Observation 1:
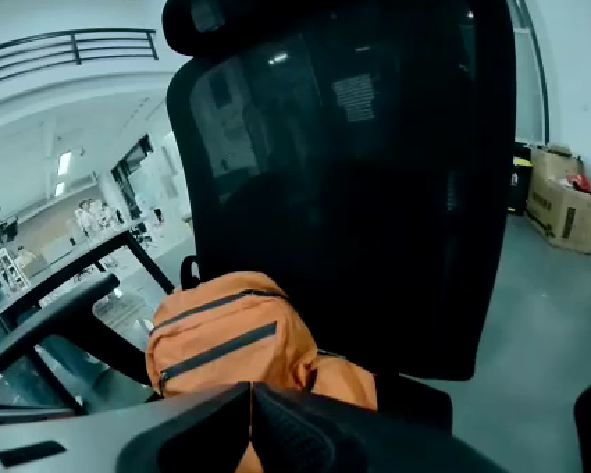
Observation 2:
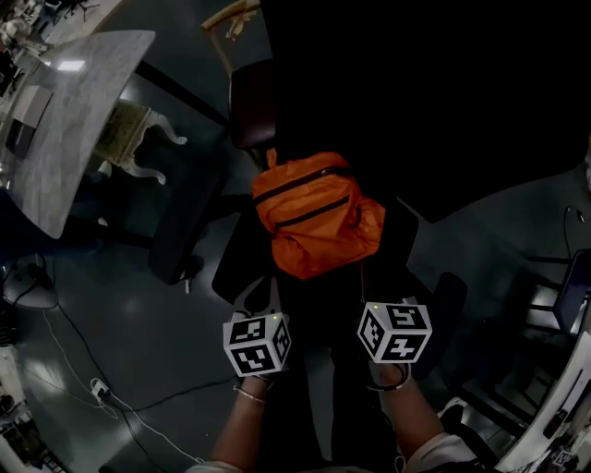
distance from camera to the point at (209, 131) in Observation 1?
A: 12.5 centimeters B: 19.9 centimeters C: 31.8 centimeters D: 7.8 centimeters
C
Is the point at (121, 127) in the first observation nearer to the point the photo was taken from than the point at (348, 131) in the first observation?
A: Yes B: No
B
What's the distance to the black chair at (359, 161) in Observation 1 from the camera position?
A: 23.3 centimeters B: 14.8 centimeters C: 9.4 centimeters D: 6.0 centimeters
A
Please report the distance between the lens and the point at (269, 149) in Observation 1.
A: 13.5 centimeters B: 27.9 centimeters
B
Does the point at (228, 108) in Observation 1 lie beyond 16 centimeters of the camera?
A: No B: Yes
B
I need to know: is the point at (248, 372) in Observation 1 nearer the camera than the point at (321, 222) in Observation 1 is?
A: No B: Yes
B
